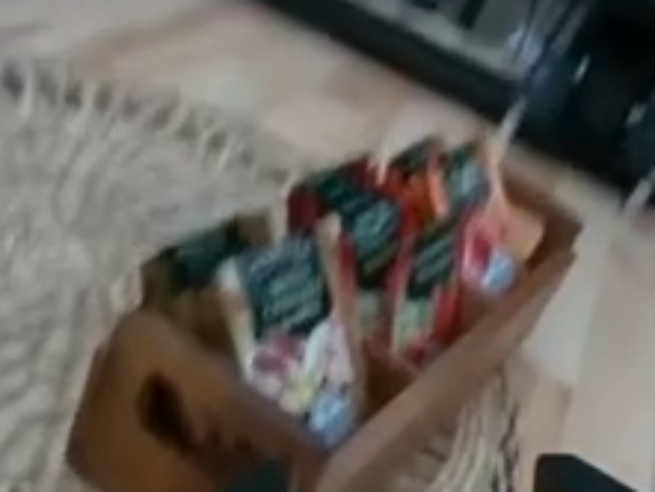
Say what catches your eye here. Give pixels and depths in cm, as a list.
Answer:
- tray (173, 425): 27.1 cm

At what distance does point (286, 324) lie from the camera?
28.3cm

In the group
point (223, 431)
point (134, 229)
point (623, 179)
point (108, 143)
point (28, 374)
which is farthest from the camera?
point (623, 179)

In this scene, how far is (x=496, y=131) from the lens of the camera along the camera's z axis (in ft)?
2.330

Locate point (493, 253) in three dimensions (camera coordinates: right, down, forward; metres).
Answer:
(0.071, 0.004, 0.413)

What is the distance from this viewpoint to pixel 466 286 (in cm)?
37.9

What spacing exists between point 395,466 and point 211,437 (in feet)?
0.326

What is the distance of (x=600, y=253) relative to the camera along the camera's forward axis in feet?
1.949

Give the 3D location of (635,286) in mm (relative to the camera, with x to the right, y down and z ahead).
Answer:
(185, 25, 576)

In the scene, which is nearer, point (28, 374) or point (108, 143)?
point (28, 374)

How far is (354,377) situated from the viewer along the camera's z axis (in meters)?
0.309

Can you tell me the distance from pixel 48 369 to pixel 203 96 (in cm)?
27.5

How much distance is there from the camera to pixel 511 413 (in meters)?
0.410

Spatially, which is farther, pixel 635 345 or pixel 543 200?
pixel 635 345

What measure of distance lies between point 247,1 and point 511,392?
0.425m

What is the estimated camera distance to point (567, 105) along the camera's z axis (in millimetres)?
720

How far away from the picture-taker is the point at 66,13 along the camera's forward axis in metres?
0.599

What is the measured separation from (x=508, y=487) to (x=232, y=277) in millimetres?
158
